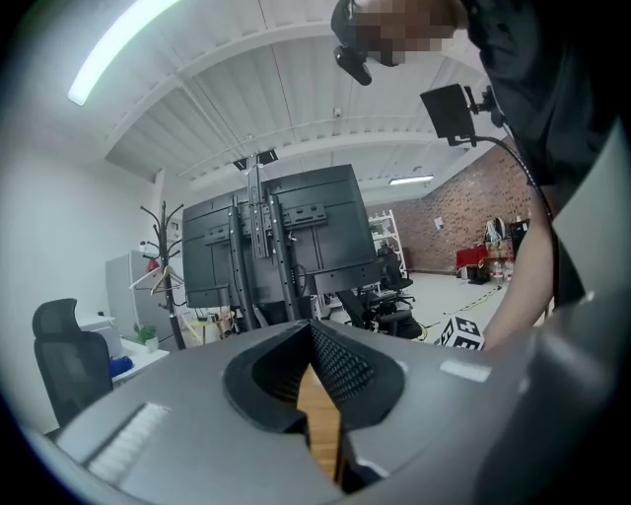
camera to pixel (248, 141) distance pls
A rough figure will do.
approximately 170cm
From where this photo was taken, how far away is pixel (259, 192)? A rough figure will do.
approximately 70cm
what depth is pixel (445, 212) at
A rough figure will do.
approximately 320cm
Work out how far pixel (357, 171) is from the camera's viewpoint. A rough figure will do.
approximately 292cm
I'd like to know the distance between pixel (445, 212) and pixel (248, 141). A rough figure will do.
approximately 477cm
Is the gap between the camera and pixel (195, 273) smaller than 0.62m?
no
